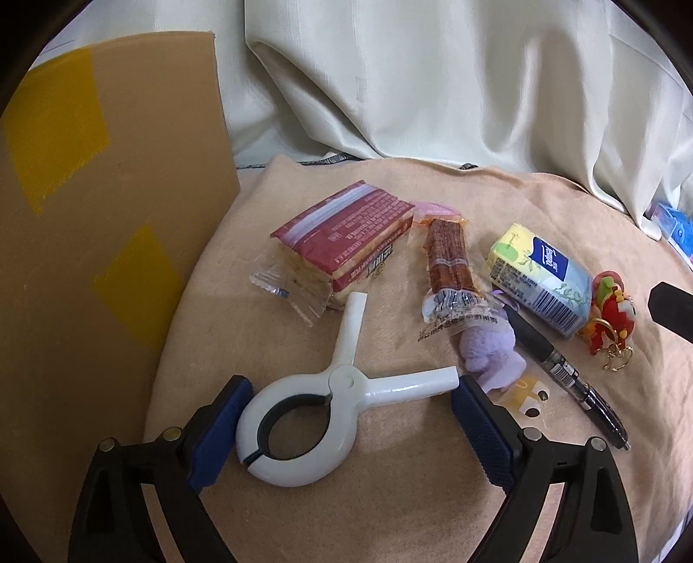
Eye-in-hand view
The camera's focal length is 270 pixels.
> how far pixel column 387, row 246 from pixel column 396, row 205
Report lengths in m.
It's about 0.024 m.
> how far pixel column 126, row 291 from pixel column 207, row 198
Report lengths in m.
It's about 0.104 m.
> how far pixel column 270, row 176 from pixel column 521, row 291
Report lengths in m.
It's about 0.229 m.
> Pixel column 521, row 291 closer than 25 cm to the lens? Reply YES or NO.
YES
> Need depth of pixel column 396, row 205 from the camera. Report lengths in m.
Pixel column 396, row 205 sits about 0.138 m away.
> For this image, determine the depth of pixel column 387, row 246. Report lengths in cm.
Roughly 14.1 cm from the viewpoint.
